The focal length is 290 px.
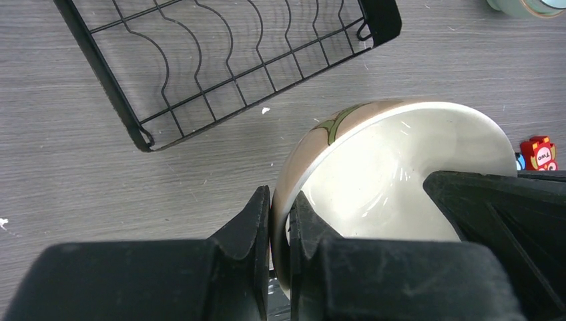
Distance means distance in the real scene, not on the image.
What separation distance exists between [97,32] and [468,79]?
46.8cm

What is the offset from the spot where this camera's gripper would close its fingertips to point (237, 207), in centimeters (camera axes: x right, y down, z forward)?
(-4.9, 3.4, 18.4)

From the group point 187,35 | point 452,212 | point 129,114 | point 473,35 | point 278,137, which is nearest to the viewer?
point 452,212

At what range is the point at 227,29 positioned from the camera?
29.7 cm

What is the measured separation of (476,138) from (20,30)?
372mm

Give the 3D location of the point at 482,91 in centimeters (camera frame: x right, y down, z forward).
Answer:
(29.3, -10.4, 41.9)

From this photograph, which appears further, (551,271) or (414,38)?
(414,38)

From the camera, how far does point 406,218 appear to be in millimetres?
176

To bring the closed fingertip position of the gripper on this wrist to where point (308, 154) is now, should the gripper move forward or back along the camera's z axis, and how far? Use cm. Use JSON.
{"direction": "back", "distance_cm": 3.5}

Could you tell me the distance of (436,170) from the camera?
0.16 metres

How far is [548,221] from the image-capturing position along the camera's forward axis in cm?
11.0

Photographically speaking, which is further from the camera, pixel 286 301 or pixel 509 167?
pixel 286 301

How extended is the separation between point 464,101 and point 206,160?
0.37 m

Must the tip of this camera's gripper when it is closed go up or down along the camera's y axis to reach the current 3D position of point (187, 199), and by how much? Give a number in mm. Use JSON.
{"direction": "down", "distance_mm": 23}

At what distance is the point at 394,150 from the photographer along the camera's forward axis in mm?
165

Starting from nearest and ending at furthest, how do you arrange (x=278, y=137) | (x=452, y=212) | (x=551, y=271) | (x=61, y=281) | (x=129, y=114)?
1. (x=61, y=281)
2. (x=551, y=271)
3. (x=452, y=212)
4. (x=129, y=114)
5. (x=278, y=137)

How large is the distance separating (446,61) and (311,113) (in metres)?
0.21

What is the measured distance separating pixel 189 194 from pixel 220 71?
0.445ft

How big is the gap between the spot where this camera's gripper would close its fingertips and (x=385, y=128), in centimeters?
6.9

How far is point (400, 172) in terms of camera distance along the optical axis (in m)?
0.17

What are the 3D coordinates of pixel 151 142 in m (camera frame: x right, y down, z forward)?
(-0.136, -0.020, 0.298)

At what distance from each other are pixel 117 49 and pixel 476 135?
311 millimetres

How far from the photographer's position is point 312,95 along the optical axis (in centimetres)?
34.6

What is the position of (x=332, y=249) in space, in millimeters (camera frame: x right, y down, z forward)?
(6, 11, 38)

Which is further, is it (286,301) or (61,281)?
(286,301)

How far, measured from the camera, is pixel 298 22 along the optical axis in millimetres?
317

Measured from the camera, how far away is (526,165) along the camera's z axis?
0.44 m
